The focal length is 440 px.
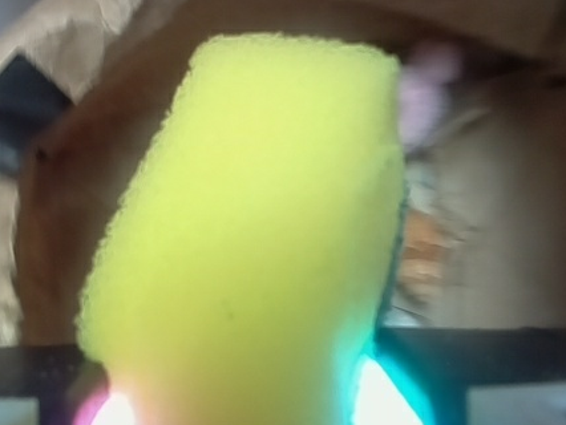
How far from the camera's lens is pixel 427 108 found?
0.718 ft

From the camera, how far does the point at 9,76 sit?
0.134m

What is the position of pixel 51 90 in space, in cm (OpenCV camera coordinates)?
(-7.9, -4.2, 14.2)

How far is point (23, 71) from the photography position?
137 millimetres

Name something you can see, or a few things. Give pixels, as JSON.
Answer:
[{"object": "sponge", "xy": [254, 276]}]

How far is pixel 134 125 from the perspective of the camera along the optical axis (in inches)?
9.45

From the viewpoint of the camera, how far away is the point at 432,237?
225 millimetres

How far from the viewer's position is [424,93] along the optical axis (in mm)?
217

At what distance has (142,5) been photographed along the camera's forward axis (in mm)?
161

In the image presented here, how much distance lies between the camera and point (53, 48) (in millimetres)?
145

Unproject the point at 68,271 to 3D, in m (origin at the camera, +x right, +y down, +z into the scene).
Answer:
(-0.116, 0.032, 0.226)
